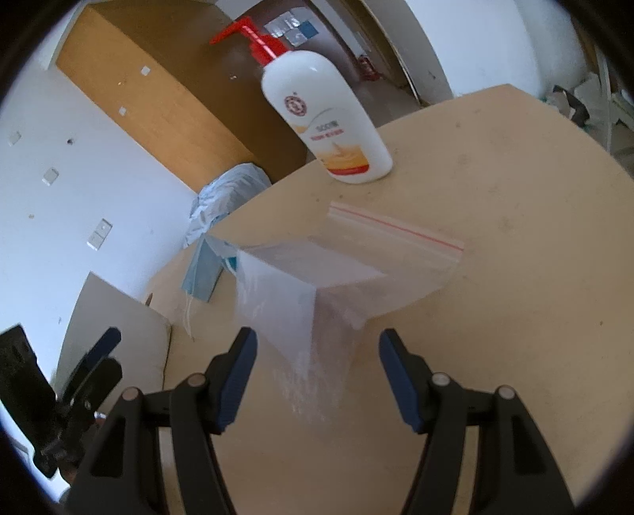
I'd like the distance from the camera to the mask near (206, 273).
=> ~0.278 metres
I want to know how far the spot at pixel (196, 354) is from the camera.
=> ~0.251 metres
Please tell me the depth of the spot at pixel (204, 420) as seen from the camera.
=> ~0.060 metres
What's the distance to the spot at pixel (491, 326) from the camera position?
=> ~0.106 metres
